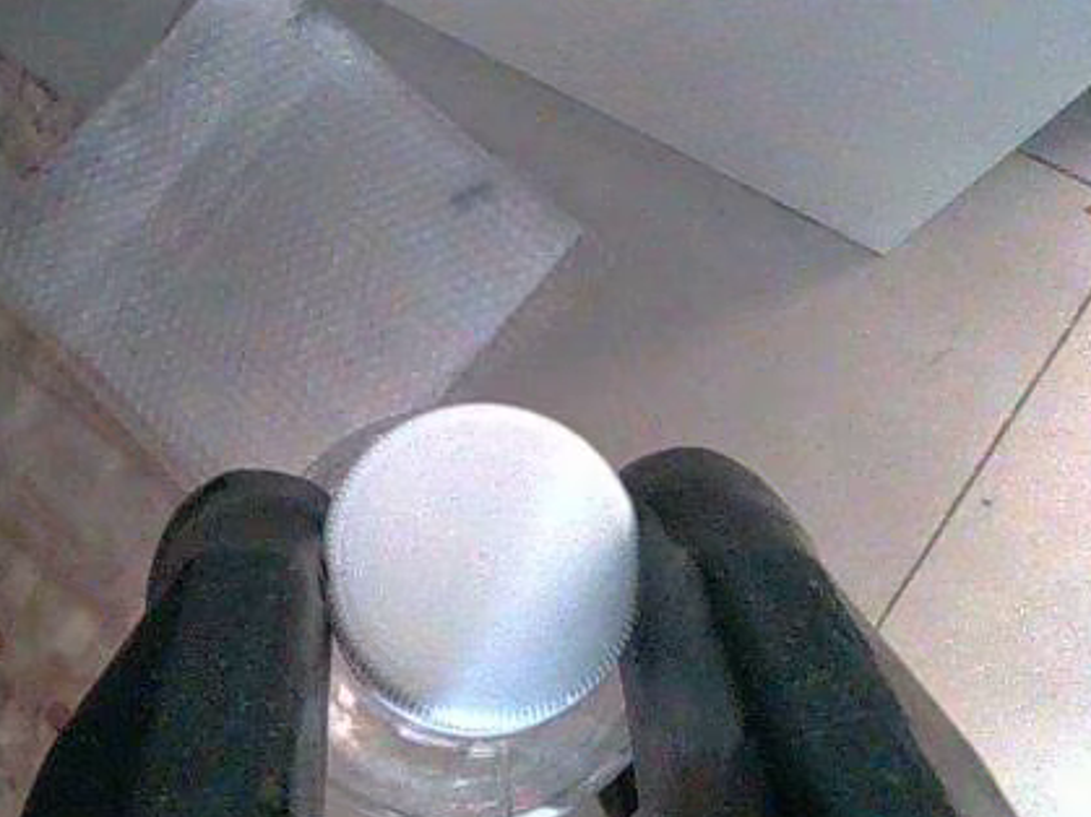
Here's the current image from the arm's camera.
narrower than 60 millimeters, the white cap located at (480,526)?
yes
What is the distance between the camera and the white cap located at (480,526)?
It's roughly 89 millimeters from the lens.
